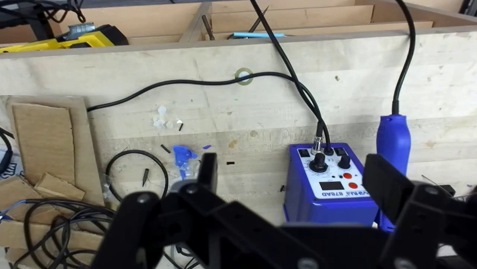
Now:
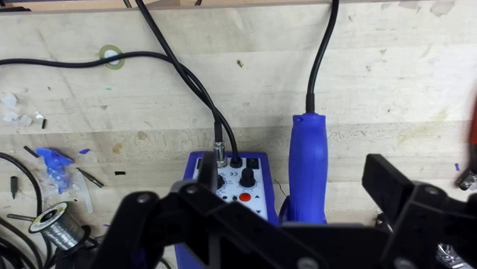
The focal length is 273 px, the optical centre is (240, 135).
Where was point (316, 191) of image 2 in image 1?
[402, 169]
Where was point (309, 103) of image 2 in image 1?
[395, 107]
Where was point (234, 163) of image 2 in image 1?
[327, 152]
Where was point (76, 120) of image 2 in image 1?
[206, 124]
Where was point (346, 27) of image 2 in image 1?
[418, 51]
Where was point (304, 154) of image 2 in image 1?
[395, 143]
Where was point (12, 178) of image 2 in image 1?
[145, 169]
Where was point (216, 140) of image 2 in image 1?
[317, 135]
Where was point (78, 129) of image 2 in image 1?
[206, 130]
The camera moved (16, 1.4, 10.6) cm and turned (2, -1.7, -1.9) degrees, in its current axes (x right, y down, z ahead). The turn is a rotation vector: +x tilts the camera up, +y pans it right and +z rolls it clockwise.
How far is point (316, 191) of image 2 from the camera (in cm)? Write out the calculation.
Match in image 1: (402, 169)
Lens distortion: small
With the camera's turn undone = (402, 169) rotated by (-2, 1.7, 1.9) degrees = (413, 185)
Shift in x = 413 - 316 = 97 px
Pixels from centre = 413 - 240 = 173 px
Depth = (focal length * move right - pixels from centre * move ahead) / shift = (273 * 16 - 173 * 10.6) / 97 = (4368 - 1833.8) / 97 = 2534.2 / 97 = 26.1 cm
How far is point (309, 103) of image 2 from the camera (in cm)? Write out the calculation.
Match in image 1: (395, 107)
Lens distortion: small
With the camera's turn undone = (395, 107) rotated by (-2, 1.7, 1.9) degrees = (406, 122)
Shift in x = 406 - 309 = 97 px
Pixels from centre = 406 - 240 = 166 px
Depth = (focal length * move right - pixels from centre * move ahead) / shift = (273 * 16 - 166 * 10.6) / 97 = (4368 - 1759.6) / 97 = 2608.4 / 97 = 26.9 cm
